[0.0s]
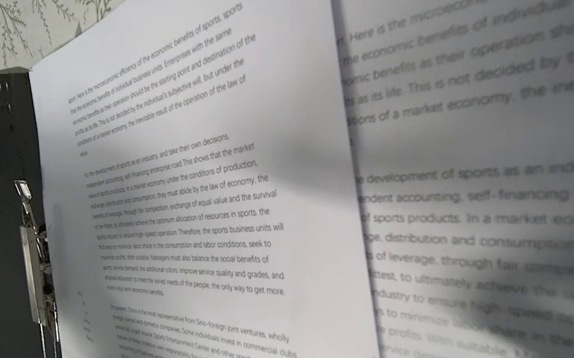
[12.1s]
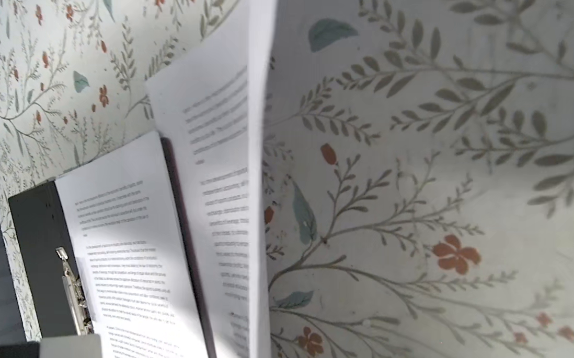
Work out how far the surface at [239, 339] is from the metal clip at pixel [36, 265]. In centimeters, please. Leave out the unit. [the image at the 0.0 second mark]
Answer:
17.3
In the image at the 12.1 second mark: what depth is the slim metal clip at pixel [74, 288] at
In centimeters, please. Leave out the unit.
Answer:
35.9
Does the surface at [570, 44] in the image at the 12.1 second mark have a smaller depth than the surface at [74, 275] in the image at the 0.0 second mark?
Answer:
Yes.
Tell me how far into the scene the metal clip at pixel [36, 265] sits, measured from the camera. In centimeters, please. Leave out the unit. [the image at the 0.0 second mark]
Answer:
23.4
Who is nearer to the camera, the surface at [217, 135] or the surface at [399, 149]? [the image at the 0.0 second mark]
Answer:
surface at [399, 149]
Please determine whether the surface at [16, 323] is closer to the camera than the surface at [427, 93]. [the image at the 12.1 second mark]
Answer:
No.
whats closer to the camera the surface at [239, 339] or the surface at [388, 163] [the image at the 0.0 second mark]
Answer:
surface at [388, 163]
